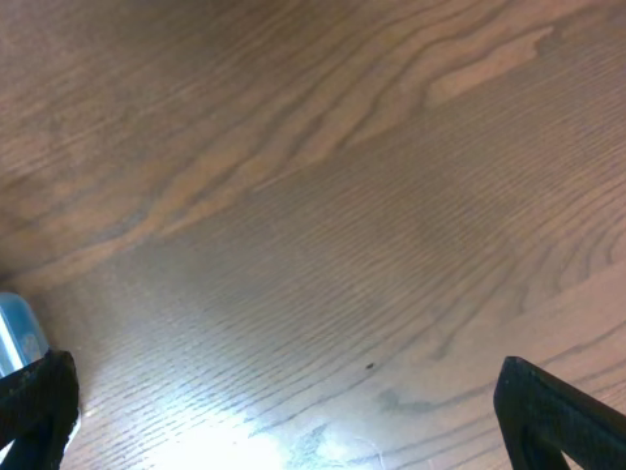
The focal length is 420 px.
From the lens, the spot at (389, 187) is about 32 cm away.
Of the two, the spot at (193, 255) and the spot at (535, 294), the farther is the spot at (535, 294).
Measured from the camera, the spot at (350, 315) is 32 cm away.
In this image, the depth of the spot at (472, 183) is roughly 34 cm.
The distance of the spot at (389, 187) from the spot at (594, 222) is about 18 cm.
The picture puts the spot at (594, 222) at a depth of 36 cm.
